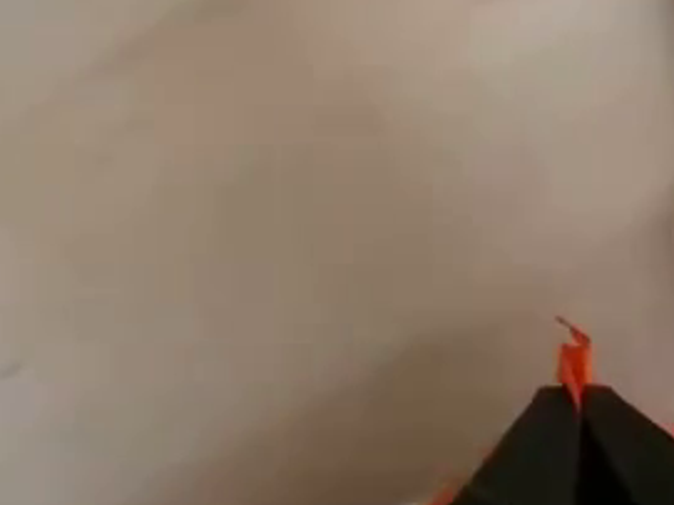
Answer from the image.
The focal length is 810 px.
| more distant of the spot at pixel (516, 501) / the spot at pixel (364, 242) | the spot at pixel (364, 242) |
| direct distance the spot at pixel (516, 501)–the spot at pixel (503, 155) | 3 inches |
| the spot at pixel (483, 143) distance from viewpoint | 5 inches |
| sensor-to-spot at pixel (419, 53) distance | 5 inches |
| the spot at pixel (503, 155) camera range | 5 inches |
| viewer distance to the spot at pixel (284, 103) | 5 inches |
